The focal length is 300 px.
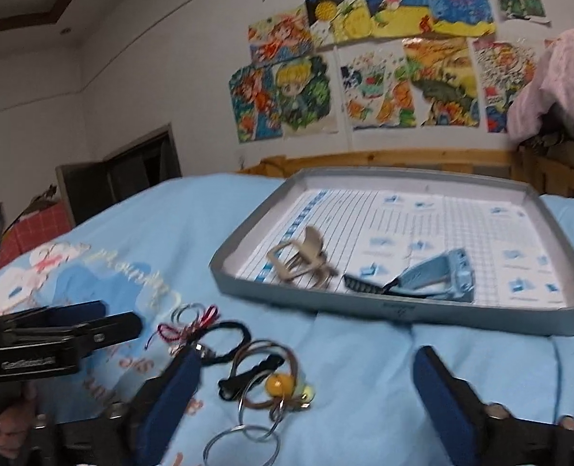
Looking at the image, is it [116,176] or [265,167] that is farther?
[116,176]

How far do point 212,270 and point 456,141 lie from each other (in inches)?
40.64

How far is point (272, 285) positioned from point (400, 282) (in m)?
0.103

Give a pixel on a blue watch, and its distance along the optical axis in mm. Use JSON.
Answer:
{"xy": [438, 274], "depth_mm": 217}

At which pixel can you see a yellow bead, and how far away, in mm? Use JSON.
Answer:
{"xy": [279, 382], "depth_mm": 157}

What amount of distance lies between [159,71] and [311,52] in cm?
96.9

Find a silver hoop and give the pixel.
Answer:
(242, 449)

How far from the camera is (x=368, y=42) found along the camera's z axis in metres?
0.949

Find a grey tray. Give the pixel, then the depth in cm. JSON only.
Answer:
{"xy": [397, 313], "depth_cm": 19.7}

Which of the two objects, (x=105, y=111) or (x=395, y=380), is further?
(x=105, y=111)

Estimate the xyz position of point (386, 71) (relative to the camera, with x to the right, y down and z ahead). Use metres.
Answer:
(0.364, -0.632, 0.963)

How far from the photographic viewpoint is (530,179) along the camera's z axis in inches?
29.62

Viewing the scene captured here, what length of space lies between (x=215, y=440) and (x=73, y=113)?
111.66 inches

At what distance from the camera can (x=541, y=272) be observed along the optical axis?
0.203m

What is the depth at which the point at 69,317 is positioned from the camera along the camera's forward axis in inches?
7.17

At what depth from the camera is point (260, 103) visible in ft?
4.134

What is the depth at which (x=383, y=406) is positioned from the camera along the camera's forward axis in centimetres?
13.8

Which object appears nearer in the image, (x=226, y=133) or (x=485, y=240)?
(x=485, y=240)

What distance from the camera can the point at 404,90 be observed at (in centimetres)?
96.2

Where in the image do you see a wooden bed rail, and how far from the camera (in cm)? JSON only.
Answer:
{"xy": [397, 158], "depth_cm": 103.3}

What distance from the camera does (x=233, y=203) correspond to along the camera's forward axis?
420 mm

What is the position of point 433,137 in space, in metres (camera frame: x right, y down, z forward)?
(0.538, -0.374, 0.972)
